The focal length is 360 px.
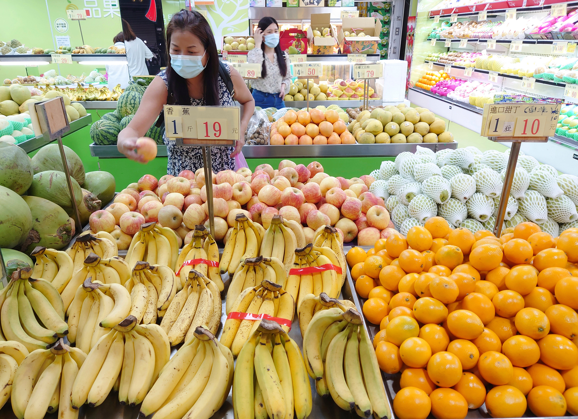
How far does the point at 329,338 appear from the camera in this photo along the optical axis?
1.02m

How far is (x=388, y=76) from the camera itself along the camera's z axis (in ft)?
20.8

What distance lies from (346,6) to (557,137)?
5.19m

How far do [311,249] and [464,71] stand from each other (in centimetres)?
709

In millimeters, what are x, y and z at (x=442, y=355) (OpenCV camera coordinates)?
(428, 407, 993)

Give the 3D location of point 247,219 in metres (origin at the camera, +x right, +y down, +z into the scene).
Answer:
(-0.18, 0.04, 1.59)

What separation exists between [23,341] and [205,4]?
808 centimetres

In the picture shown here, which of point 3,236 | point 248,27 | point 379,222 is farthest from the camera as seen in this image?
point 248,27

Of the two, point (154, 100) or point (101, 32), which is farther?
point (101, 32)

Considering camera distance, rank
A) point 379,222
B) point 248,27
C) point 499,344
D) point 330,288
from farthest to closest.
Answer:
1. point 248,27
2. point 379,222
3. point 330,288
4. point 499,344

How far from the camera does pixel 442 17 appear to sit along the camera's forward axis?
8438mm

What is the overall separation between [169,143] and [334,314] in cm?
214

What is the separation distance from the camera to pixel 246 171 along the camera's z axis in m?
2.32

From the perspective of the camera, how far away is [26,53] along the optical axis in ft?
23.4

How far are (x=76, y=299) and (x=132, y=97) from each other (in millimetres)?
3118

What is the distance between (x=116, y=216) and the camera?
190 cm

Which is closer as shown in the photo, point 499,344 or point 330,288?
point 499,344

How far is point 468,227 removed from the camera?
195cm

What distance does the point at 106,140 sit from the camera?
3.45 meters

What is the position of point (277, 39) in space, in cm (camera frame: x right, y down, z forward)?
(-16, -230, 484)

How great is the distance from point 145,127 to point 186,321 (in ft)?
4.83

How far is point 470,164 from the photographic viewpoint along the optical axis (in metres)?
2.07

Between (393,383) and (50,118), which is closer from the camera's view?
(393,383)
